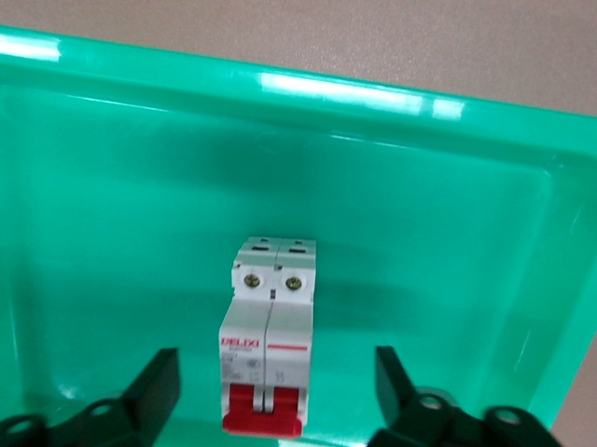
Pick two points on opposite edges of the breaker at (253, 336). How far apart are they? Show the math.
Real span ≈ 3.5 cm
Edges: (219, 334), (311, 340)
Span in pixels = √((311 - 219)² + (340 - 334)²) = 92 px
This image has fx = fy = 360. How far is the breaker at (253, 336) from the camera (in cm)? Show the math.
Depth = focal length · real span / span in pixels = 360 · 3.5 / 92 = 13.7 cm
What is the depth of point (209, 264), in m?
0.20
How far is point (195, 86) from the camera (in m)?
0.15
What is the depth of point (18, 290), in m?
0.21
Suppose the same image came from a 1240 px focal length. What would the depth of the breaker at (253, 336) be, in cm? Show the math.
Depth = focal length · real span / span in pixels = 1240 · 3.5 / 92 = 47.2 cm
